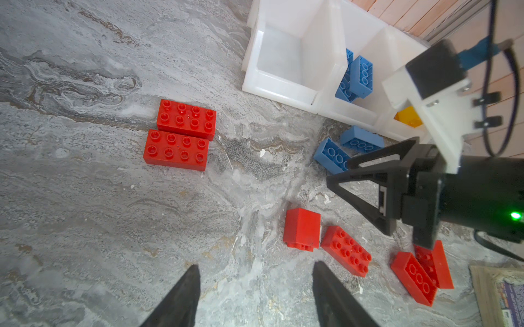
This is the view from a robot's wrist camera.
To reach the red lego seen at (339, 244), which vertical direction in the picture must the blue brick seen at (361, 83) travel? -> Down
Is the tool center point of the end effector to the left of the red lego seen at (339, 244)? Write 1 for yes and 0 for no. -> 1
In what sideways direction, relative to this photo, does the blue brick seen at (361, 83) have to be moved to line up with the gripper? -> Left
Which way along the left-right axis of the frame is the hand from the blue lego seen at (332, 157)? -> Left
To get to the blue brick seen at (361, 83), does the blue lego seen at (332, 157) need to travel up or down in the frame? -> Up
